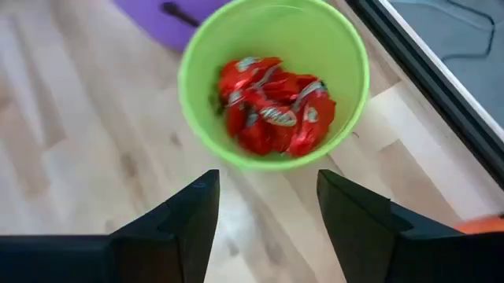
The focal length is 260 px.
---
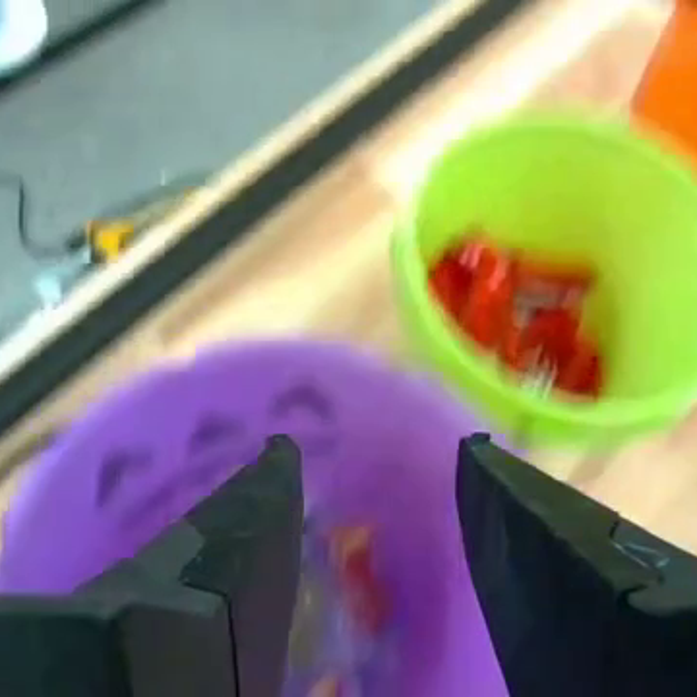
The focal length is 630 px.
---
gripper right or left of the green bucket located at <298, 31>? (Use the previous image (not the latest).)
left
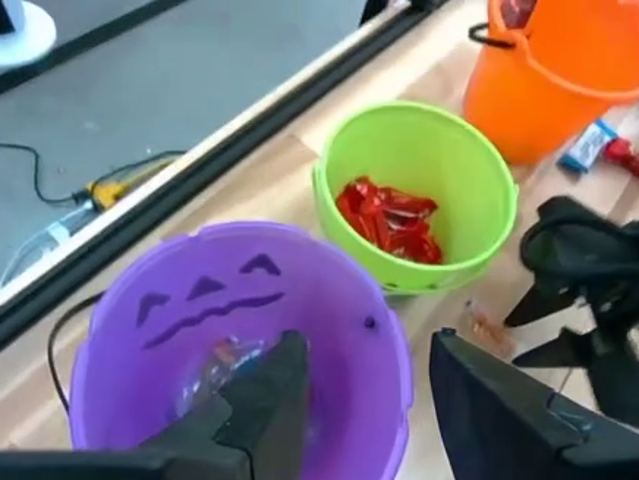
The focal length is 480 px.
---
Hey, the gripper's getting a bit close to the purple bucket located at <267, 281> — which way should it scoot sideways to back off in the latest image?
right
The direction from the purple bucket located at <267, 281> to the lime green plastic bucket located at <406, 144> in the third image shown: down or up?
up
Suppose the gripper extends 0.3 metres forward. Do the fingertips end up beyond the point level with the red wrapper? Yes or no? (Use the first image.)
yes
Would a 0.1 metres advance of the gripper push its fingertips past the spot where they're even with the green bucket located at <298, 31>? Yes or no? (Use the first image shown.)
no
